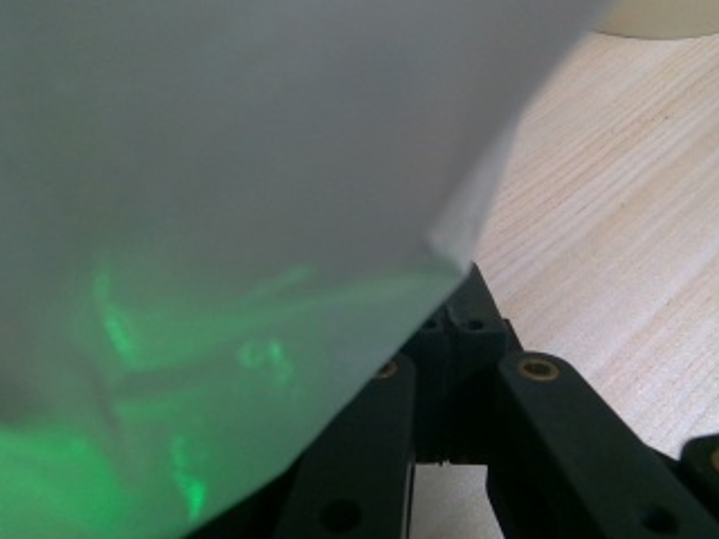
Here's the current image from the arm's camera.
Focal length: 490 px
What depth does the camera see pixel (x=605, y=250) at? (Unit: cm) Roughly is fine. 14
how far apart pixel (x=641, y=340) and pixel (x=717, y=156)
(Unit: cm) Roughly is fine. 8
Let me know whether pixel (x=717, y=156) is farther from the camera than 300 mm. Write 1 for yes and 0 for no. 0
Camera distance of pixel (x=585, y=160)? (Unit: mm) 153
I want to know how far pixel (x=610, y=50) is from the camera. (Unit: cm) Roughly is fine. 18
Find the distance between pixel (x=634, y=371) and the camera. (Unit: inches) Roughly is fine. 5
